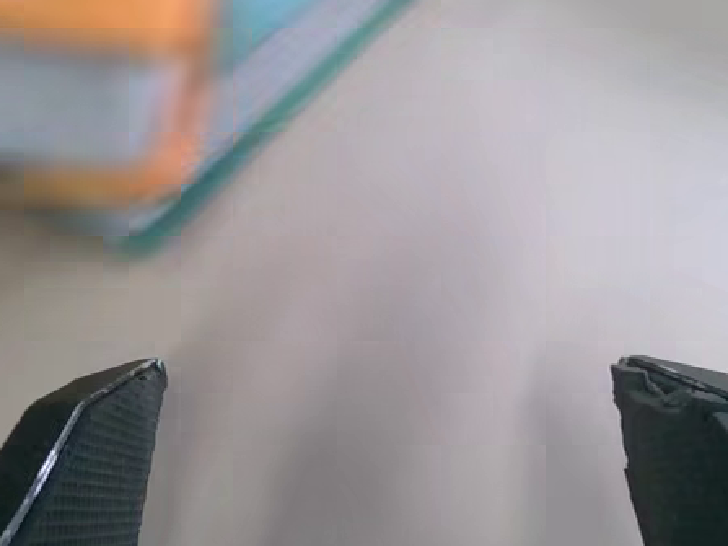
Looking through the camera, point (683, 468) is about 8.0 cm away.
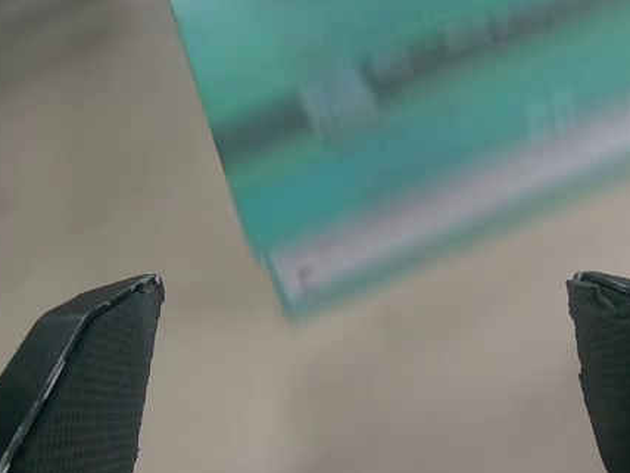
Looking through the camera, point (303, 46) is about 20.4 cm away.
